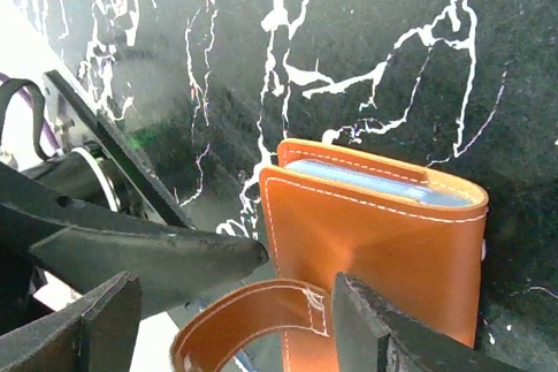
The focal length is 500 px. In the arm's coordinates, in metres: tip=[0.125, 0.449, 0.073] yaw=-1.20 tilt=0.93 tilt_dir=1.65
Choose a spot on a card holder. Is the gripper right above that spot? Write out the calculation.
Card holder: at (358, 230)
Spot straight below the gripper: (303, 245)
Offset right in the picture ≈ 0.018 m
Offset up in the picture ≈ 0.014 m
Picture right, in the arm's axes = (cos(yaw), sin(yaw)) = (cos(-1.20), sin(-1.20)) = (0.362, -0.932)
Picture up, in the arm's axes = (-sin(yaw), cos(yaw)) = (0.932, 0.362)
Move = offset right · picture right + offset up · picture up = 0.018 · (0.362, -0.932) + 0.014 · (0.932, 0.362) = (0.020, -0.012) m
Goal = tip + move = (0.125, 0.449) + (0.020, -0.012) = (0.145, 0.437) m
Distance to move = √(0.020² + (-0.012)²) = 0.023 m
Lined up (within 0.02 m)? 0.023 ≥ 0.02, so no
